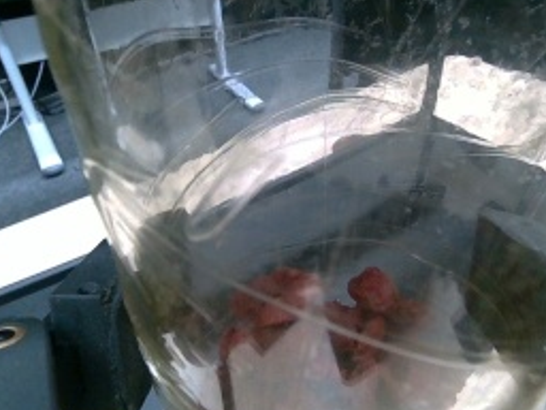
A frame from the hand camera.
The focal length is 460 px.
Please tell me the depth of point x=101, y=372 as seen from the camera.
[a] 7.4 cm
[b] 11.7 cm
[a] 7.4 cm
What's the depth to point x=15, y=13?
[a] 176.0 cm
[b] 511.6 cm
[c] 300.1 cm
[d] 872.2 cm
[a] 176.0 cm
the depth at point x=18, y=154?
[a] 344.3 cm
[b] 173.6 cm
[b] 173.6 cm
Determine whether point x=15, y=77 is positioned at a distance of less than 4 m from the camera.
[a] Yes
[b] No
[a] Yes
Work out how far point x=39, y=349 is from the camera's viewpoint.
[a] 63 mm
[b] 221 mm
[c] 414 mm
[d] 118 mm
[a] 63 mm
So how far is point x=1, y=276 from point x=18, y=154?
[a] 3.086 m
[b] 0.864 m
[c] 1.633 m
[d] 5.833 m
[c] 1.633 m
